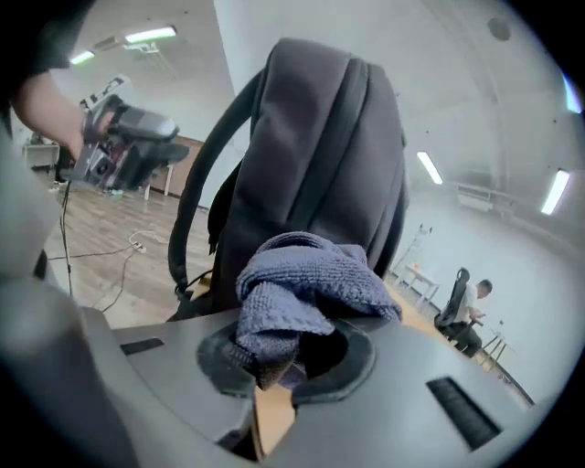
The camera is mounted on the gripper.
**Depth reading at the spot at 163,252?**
approximately 3.8 ft

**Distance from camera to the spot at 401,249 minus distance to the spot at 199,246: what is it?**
approximately 7.5 ft

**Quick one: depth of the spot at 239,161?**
approximately 9.1 ft

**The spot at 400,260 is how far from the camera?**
approximately 12.4 ft

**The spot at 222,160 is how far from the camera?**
approximately 8.8 ft

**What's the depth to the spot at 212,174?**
approximately 8.9 ft

